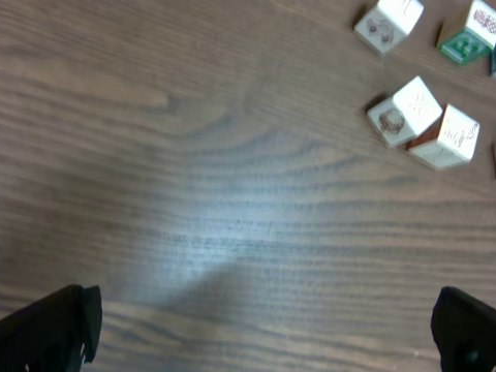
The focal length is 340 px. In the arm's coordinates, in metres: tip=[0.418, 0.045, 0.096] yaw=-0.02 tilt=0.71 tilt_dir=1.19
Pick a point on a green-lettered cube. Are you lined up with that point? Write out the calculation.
Green-lettered cube: at (470, 31)
Where the gripper would land if lowered straight down: (200, 280)
Gap right in the picture ≈ 0.191 m
Gap up in the picture ≈ 0.182 m
Picture right, in the arm's axes = (cos(yaw), sin(yaw)) = (cos(-0.02), sin(-0.02)) = (1.000, -0.020)
Picture up, in the arm's axes = (-sin(yaw), cos(yaw)) = (0.020, 1.000)
Move = gap right × picture right + gap up × picture up = 0.191 × (1.000, -0.020) + 0.182 × (0.020, 1.000) = (0.195, 0.178) m
Goal = tip + move = (0.418, 0.045) + (0.195, 0.178) = (0.613, 0.223) m
Length of the move = √(0.195² + 0.178²) = 0.264 m
Lined up (within 0.02 m)? 0.264 ≥ 0.02, so no
